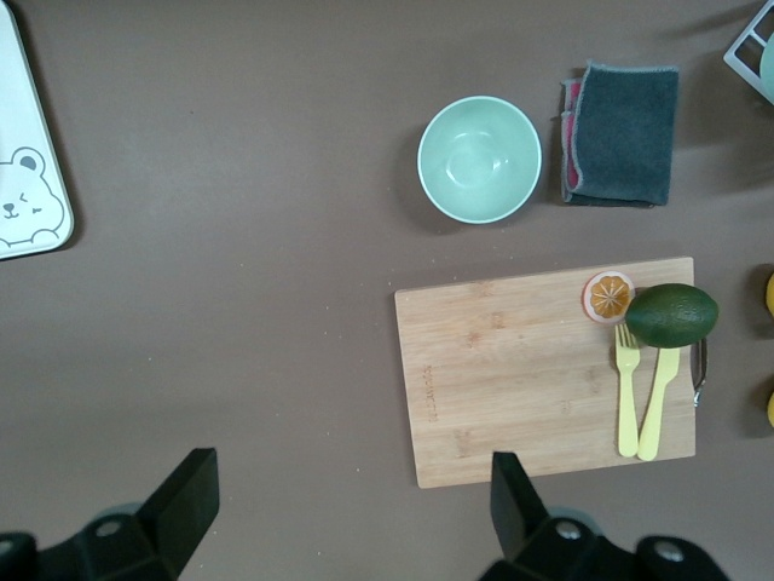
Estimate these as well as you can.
Is the bamboo board at 532,375 inside 1 m of the manipulator's finger tips? Answer: Yep
